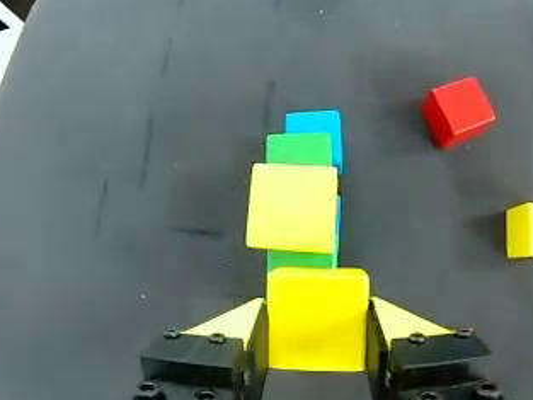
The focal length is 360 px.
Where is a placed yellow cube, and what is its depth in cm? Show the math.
Pixel: (292, 210)
Edge pixels: (249, 205), (336, 211)
Size in the image = √((336 - 249)² + (211 - 205)²) = 87 px
True size ≈ 3.0 cm
Depth = focal length × true size / size in the image = 360 × 3.0 / 87 = 12.4 cm
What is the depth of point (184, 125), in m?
0.232
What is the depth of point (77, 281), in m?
0.209
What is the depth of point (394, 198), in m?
0.211
